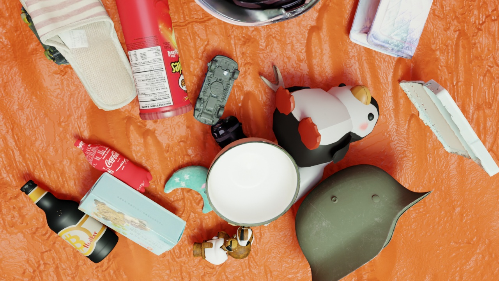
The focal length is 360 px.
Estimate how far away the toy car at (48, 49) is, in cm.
56.1
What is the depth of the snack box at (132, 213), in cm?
63.1
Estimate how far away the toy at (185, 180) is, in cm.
66.4
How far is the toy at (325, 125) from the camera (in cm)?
62.4
